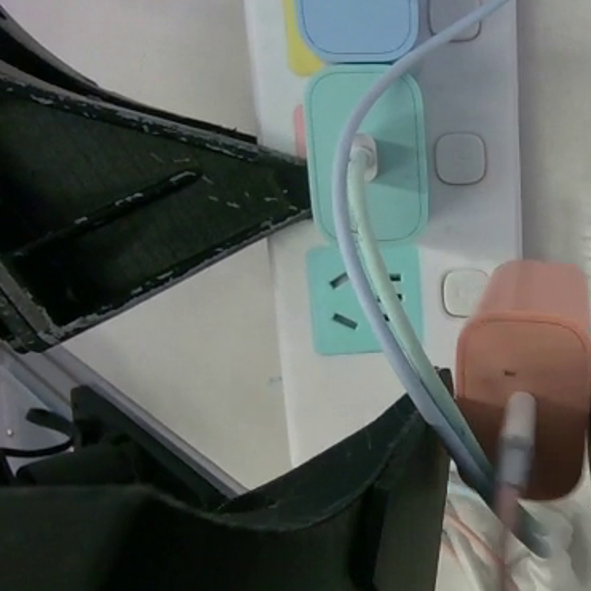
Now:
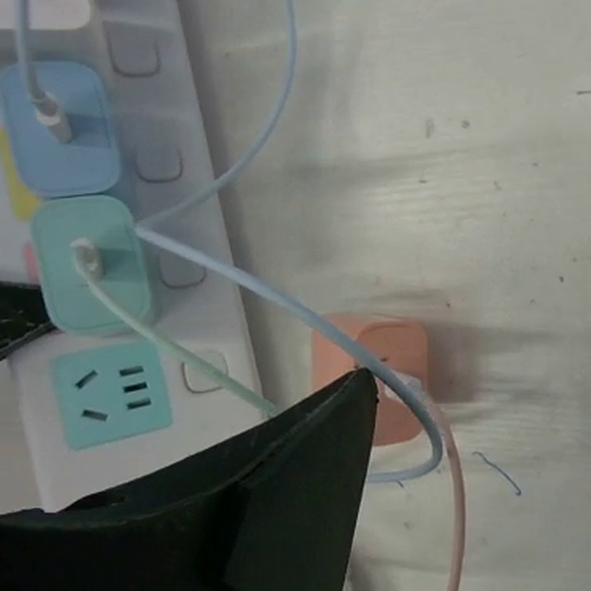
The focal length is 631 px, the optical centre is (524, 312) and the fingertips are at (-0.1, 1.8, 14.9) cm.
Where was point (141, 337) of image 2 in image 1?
[404, 243]
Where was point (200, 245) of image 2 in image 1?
[485, 133]
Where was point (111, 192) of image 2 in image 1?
[401, 62]
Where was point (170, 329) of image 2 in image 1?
[437, 236]
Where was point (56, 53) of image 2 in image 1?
out of view
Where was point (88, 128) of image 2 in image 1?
out of view
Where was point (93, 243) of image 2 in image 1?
[373, 133]
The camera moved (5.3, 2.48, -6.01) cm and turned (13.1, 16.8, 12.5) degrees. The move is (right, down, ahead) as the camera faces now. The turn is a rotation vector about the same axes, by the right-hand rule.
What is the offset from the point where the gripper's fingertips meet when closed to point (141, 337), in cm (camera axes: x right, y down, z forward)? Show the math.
In image 1: (404, 243)
Lens distortion: small
Corrected for the turn = (404, 243) rotated by (-13.1, -16.8, -12.5) degrees = (196, 441)
Shift in y = 441 − 337 = 104 px
Pixels from centre = 441 − 312 = 129 px
Depth = (focal length × move down − pixels from centre × move ahead) / shift = (631 × 2.48 − 129 × (-6.01)) / 104 = (1564.88 − (-775.29)) / 104 = 2340.17 / 104 = 22.5 cm
Right of the camera = (x − centre x) × depth / focal length = (141 − 524) × 22.5 / 631 = -13.7 cm
Down from the camera = (y − centre y) × depth / focal length = (337 − 312) × 22.5 / 631 = 0.9 cm
From the fingertips = (right, down, depth) − fingertips = (-13.7, 0.9, 22.5) − (-0.1, 1.8, 14.9) = (-13.6, -0.9, 7.6) cm
Would closing now pinch that exact spot? no
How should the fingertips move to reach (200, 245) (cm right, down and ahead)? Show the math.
In image 1: (485, 133)
Lens distortion: small
Corrected for the turn = (485, 133) rotated by (-13.1, -16.8, -12.5) degrees = (272, 308)
Shift in x = 272 − 200 = 72 px
Pixels from centre = 272 − 524 = -252 px
Depth = (focal length × move right − pixels from centre × move ahead) / shift = (631 × 5.3 − (-252) × (-6.01)) / 72 = (3344.3 − 1514.52) / 72 = 1829.78 / 72 = 25.4 cm
Right of the camera ≈ -13.2 cm
Down from the camera ≈ -2.7 cm
From the fingertips = (right, down, depth) − fingertips = (-13.2, -2.7, 25.4) − (-0.1, 1.8, 14.9) = (-13.1, -4.5, 10.5) cm
Would closing now pinch that exact spot? no
